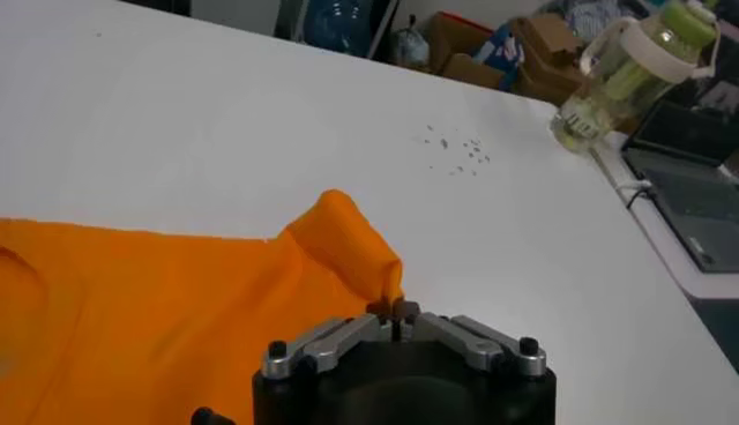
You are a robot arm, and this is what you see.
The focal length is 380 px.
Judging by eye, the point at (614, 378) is 16 inches from the camera.
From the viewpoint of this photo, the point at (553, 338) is 16 inches away.
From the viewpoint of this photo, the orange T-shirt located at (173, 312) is 11 inches away.
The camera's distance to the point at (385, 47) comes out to 73 inches.
